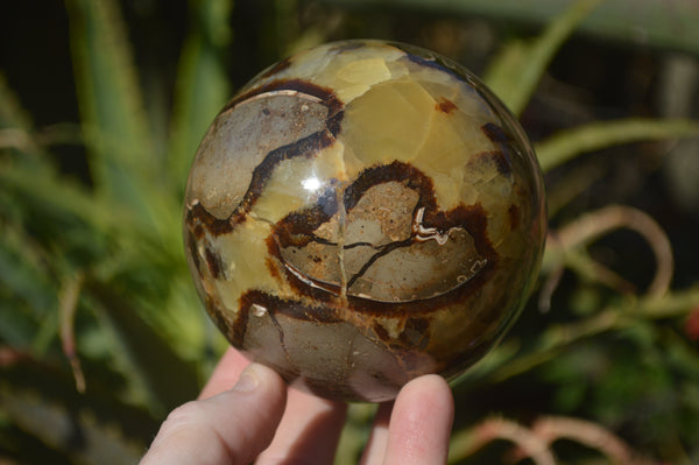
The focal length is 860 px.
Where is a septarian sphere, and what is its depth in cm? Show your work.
Position in the image: (362, 219)
Endpoints: (191, 265), (537, 174)
Apparent size = √((537 - 191)² + (265 - 174)²) = 358 px
Physical size ≈ 9.4 cm
Depth = focal length × physical size / apparent size = 860 × 9.4 / 358 = 22.6 cm
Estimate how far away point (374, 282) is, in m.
0.221
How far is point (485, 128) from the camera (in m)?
0.231
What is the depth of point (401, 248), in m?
0.220
